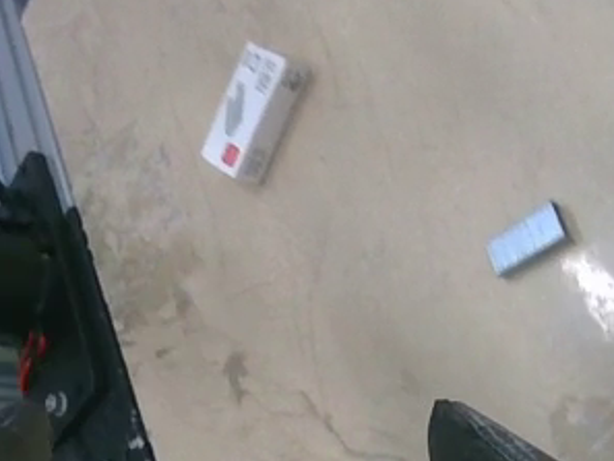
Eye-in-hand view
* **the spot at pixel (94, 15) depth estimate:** 52.6 cm
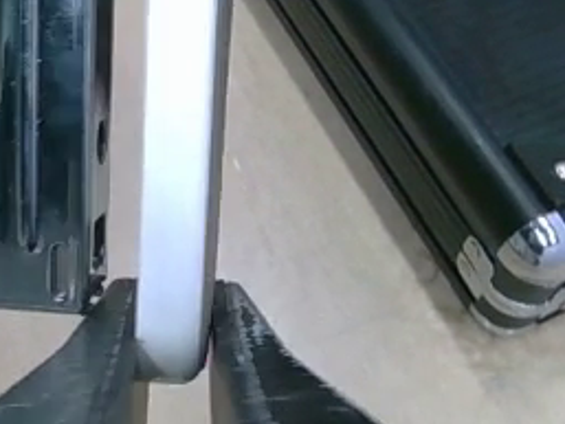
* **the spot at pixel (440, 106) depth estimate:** 27.2 cm
